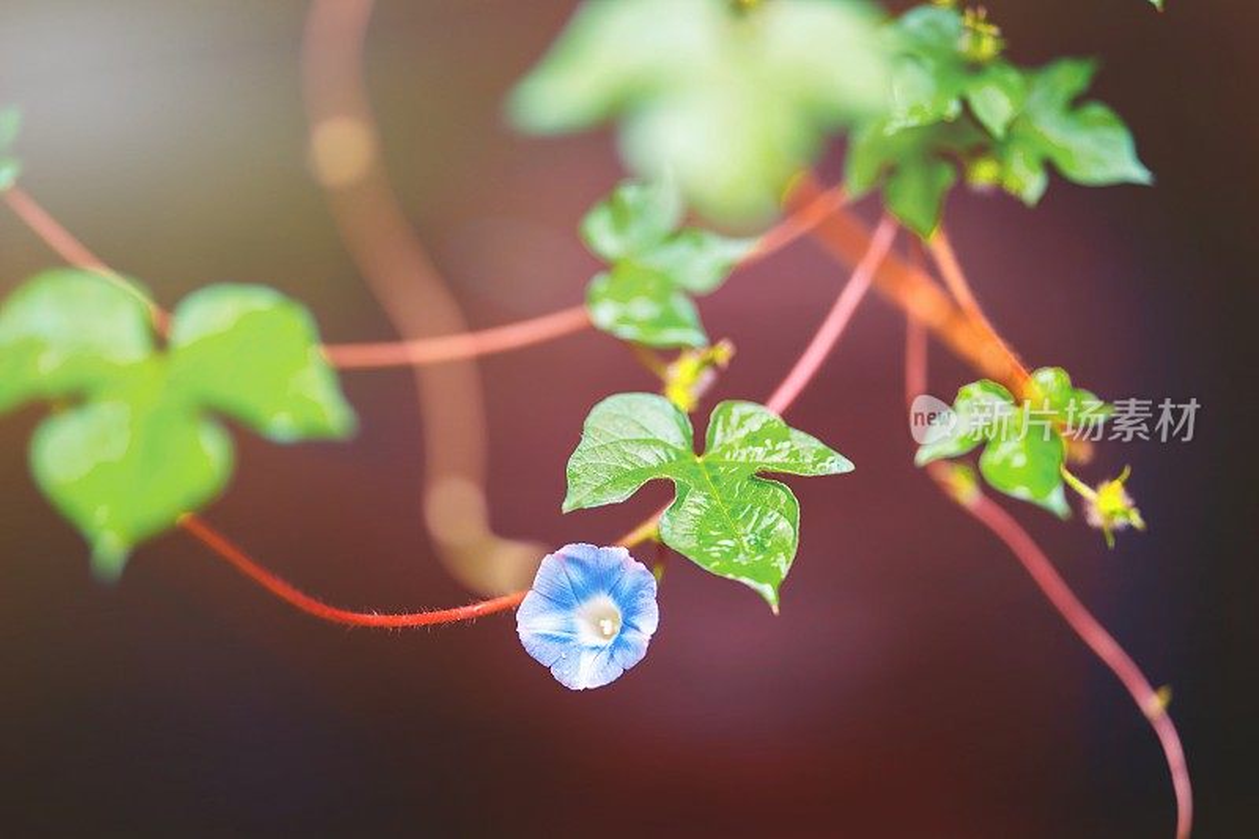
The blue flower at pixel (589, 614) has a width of 3 cm.
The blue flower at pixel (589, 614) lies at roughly 29 cm from the camera.
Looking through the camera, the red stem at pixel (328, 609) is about 31 cm away.
